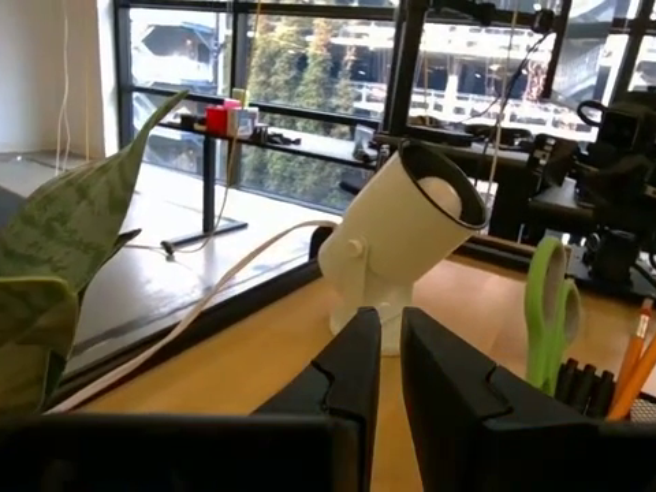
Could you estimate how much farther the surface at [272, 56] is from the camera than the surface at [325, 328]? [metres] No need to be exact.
2.9 m behind.
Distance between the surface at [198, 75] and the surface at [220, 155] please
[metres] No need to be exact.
Estimated: 1.2 m.
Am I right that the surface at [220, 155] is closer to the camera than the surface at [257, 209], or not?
yes
